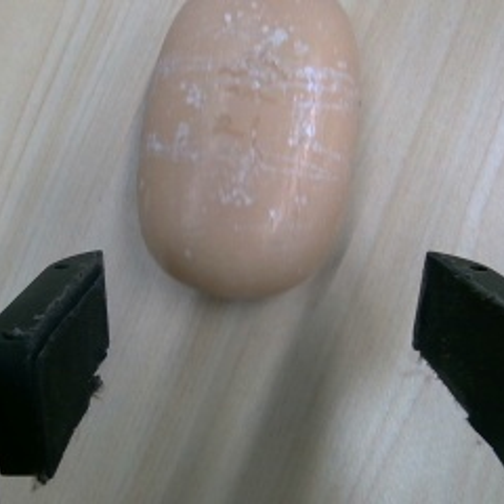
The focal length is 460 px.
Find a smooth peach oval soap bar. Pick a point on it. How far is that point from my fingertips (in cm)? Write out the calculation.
Where the fingertips would meet: pixel (261, 282), depth: about 11.4 cm
Smooth peach oval soap bar: pixel (250, 108), depth: about 11.5 cm
Forward = object depth - fingertip depth = 11.5 - 11.4 = 0.1 cm
Right of the fingertips: about -0.2 cm
Down from the fingertips: about -4.4 cm
Total distance = sqrt(forward^2 + right^2 + down^2) = sqrt(0.1^2 + (-0.2)^2 + (-4.4)^2) = 4.4 cm
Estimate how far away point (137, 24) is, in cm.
14.9
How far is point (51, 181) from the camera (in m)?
0.146
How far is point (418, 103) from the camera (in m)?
0.140
